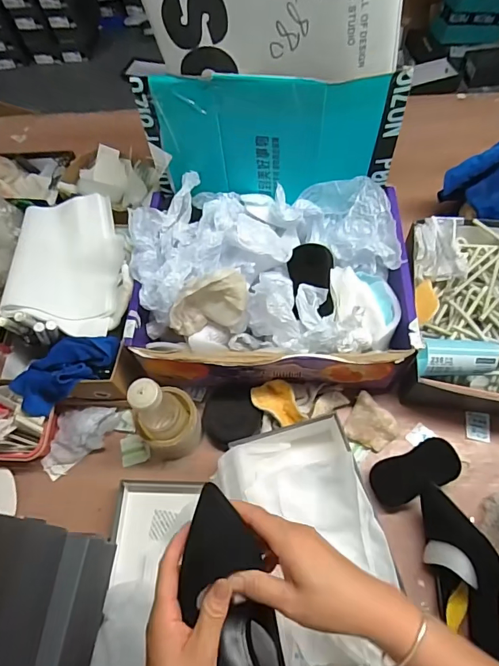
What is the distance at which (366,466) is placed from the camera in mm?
631

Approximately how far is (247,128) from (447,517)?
57.8cm

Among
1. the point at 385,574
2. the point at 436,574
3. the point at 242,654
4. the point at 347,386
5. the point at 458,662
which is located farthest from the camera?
the point at 347,386

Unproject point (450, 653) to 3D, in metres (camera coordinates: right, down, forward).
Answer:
(0.149, 0.238, 0.318)

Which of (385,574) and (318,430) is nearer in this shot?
(385,574)

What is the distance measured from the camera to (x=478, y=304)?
26.75 inches

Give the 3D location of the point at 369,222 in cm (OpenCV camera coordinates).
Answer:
(17.2, -15.9, 61.6)

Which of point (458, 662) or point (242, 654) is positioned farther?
point (242, 654)

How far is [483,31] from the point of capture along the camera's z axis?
2084 mm

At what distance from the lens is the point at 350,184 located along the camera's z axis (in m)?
0.64

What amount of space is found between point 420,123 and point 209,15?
0.78m

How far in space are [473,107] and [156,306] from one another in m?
0.91

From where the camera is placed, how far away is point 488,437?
647mm

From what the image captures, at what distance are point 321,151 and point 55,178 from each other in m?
0.52

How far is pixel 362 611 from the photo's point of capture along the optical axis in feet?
1.07

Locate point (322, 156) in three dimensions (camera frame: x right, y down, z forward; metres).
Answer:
(0.105, -0.254, 0.618)

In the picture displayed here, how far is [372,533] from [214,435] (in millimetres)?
251

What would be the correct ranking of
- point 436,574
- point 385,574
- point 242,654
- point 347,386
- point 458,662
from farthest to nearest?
point 347,386, point 436,574, point 385,574, point 242,654, point 458,662

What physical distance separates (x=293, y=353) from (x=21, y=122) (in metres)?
0.95

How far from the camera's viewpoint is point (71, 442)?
0.66 meters

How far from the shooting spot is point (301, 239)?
2.240ft

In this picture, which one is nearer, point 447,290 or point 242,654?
point 242,654

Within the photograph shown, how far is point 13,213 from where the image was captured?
746 millimetres
